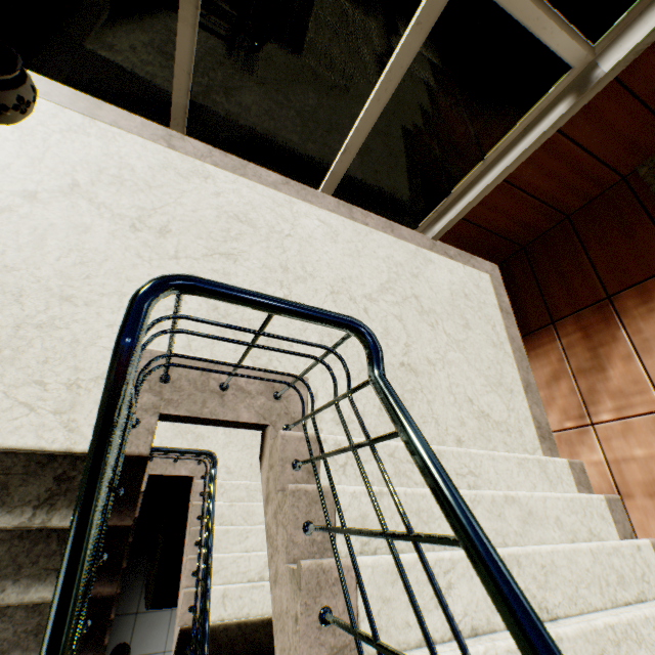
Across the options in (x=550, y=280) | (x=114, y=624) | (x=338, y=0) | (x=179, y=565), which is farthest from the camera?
(x=114, y=624)

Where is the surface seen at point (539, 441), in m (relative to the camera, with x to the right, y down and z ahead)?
(1.90, 1.02, 2.93)

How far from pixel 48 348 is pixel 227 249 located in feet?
3.89

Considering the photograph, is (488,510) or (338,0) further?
(338,0)

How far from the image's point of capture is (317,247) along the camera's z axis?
2.76m

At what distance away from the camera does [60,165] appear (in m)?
2.05

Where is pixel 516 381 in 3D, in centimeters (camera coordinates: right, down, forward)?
(183, 52, 317)

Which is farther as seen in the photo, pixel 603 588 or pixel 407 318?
pixel 407 318

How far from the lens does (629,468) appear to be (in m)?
2.50

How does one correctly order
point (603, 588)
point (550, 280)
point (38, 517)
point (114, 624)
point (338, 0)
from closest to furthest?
point (38, 517)
point (603, 588)
point (338, 0)
point (550, 280)
point (114, 624)

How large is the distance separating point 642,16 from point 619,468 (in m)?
3.14

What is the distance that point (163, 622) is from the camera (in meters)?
5.11

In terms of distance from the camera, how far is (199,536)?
3945 mm

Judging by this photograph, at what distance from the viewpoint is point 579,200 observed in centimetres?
320

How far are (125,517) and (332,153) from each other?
3027 mm

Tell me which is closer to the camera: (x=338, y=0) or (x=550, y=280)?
(x=338, y=0)

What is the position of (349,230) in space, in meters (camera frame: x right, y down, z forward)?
(0.20, -0.90, 3.05)

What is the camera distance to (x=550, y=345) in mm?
3250

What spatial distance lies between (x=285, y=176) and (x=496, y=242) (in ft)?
7.97

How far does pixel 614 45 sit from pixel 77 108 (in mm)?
3720

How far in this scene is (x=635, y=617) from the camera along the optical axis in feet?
5.21

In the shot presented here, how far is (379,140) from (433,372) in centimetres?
205

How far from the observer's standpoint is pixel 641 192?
2832mm
